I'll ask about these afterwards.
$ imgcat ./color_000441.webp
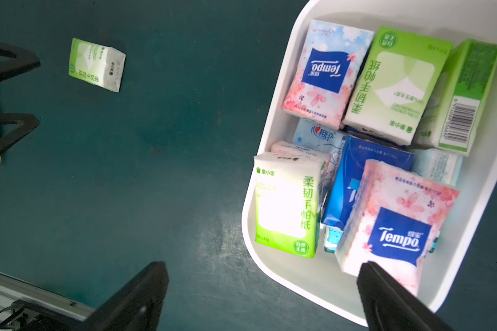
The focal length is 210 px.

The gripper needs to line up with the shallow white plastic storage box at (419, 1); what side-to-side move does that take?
right 0.121 meters
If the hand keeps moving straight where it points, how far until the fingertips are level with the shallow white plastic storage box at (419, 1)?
roughly 0.132 meters
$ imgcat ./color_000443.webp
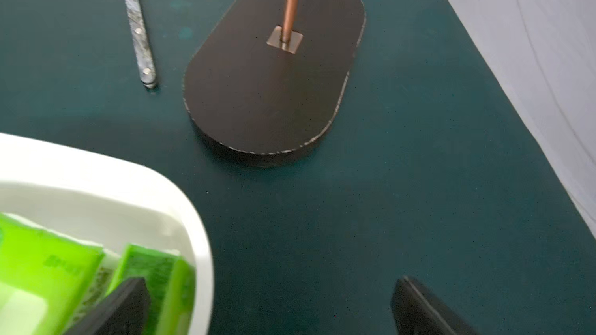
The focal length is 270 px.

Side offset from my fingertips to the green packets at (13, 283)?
left 0.098 meters
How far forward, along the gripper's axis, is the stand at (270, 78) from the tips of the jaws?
roughly 0.161 meters
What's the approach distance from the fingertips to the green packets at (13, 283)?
roughly 0.005 meters
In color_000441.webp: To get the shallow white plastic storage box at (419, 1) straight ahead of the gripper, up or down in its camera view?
up
